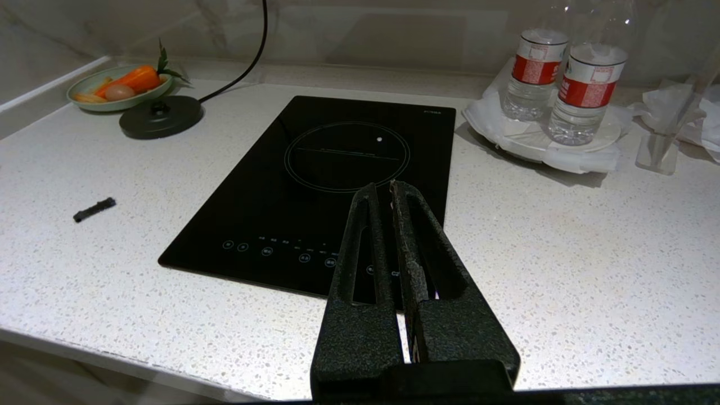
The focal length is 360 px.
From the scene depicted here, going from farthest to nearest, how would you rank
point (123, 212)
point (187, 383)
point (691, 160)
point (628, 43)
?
point (691, 160) > point (123, 212) > point (628, 43) > point (187, 383)

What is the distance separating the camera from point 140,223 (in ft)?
1.55

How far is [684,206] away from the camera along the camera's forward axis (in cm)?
46.5

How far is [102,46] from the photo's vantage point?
2.646ft

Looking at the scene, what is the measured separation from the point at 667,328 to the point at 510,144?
281 mm

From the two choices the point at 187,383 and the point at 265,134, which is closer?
the point at 187,383

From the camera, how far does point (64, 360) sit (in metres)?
0.44

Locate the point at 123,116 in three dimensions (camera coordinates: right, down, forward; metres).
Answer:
(-0.439, -0.168, 0.661)

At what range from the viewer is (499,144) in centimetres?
53.4

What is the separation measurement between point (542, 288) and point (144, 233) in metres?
0.48

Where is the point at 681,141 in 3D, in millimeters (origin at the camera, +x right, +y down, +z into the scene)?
(503, -105, 569)

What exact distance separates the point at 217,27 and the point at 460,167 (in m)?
0.57

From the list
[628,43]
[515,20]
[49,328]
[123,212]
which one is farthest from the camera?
[515,20]

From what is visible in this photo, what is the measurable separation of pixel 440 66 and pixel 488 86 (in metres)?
0.10

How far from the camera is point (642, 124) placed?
60.4 cm

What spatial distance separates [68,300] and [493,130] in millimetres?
574

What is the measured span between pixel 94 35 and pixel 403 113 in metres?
0.71

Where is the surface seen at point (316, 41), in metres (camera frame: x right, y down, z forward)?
(-0.090, -0.325, 0.707)

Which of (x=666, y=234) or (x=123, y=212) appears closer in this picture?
(x=666, y=234)

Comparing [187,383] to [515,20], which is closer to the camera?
[187,383]

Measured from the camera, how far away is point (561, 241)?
1.400ft

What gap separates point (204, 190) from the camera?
1.693ft

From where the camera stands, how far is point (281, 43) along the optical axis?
72.5 cm
